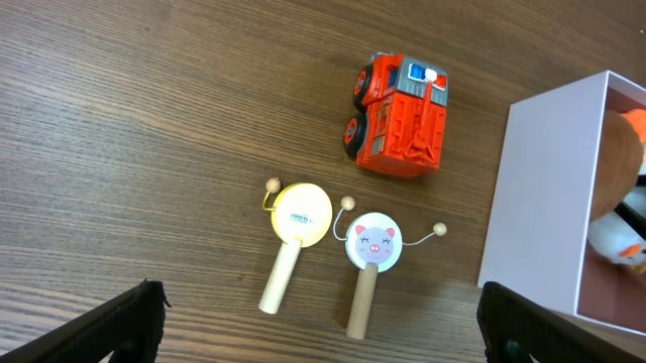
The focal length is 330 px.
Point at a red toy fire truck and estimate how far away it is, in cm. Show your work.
Location: (394, 136)
Edges: (387, 174), (407, 57)
Size in the image = √((407 - 387)² + (174 - 57)²) = 119 px
Physical size ≈ 8.7 cm
Depth = focal length × physical size / size in the image = 330 × 8.7 / 119 = 24.1 cm
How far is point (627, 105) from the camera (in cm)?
28.5
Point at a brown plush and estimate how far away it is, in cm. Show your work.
Location: (622, 149)
Edges: (613, 208), (626, 120)
Size in the image = √((626 - 613)² + (208 - 120)²) = 89 px
Physical size ≈ 7.4 cm
Depth = focal length × physical size / size in the image = 330 × 7.4 / 89 = 27.4 cm
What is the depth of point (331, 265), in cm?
27.3
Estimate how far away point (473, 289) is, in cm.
31.1
